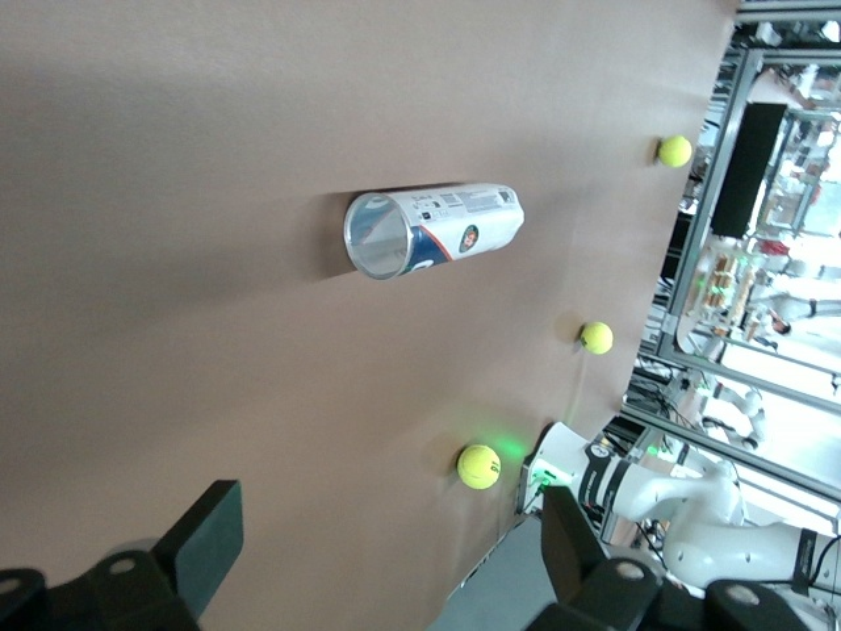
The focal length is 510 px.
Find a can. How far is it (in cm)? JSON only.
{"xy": [401, 233], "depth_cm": 42.1}
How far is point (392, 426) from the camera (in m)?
0.614
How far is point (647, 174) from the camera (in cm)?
115.7
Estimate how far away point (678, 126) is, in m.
1.253
